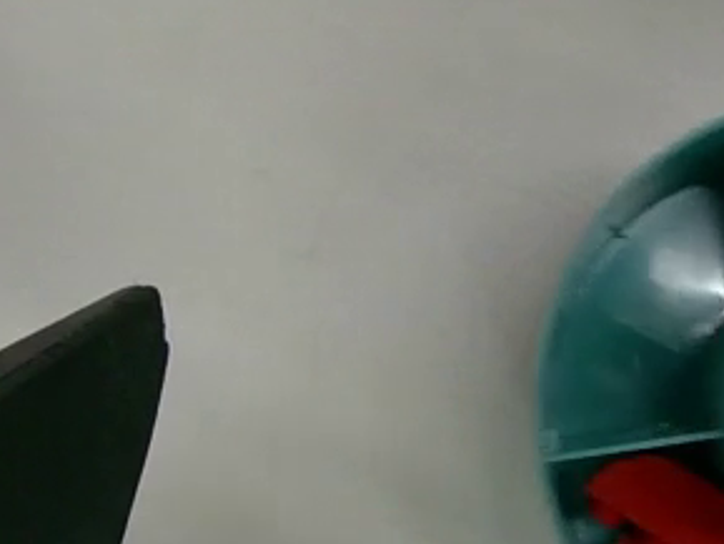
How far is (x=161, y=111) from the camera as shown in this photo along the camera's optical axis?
0.357m

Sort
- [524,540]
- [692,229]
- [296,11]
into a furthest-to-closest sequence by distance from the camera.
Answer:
[296,11] → [524,540] → [692,229]

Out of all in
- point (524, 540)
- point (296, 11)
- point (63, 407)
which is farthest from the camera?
point (296, 11)

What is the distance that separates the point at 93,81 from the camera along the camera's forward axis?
0.363m

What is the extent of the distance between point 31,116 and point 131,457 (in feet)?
0.830

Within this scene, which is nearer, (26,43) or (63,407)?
(63,407)

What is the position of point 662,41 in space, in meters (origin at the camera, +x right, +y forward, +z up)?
(0.103, 0.324, 0.078)

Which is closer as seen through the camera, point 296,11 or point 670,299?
point 670,299

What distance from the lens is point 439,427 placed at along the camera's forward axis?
0.324m

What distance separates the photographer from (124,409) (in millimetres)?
140

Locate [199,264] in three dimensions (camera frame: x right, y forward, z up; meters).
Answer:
(-0.054, 0.347, 0.003)

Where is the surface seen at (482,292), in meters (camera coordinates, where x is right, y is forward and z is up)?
(0.040, 0.327, -0.006)

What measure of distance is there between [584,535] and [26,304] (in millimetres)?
205

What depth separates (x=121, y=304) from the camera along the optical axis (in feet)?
0.461

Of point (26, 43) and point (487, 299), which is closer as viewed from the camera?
point (487, 299)

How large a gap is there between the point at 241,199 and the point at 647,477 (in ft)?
0.548

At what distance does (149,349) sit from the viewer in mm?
148

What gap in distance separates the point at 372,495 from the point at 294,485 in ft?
0.084

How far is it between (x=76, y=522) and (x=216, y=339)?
218mm

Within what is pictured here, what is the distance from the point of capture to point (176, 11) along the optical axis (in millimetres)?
361

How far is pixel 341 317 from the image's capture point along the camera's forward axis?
0.335 meters

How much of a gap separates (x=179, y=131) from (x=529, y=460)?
16.4 centimetres

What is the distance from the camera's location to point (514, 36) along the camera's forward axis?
335 mm
